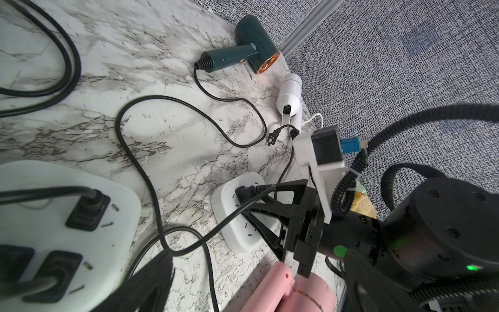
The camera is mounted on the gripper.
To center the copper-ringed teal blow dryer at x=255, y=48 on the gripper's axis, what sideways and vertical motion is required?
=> right by 0.3 cm and up by 12.1 cm
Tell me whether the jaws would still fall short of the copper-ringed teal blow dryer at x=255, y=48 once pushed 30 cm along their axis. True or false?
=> true
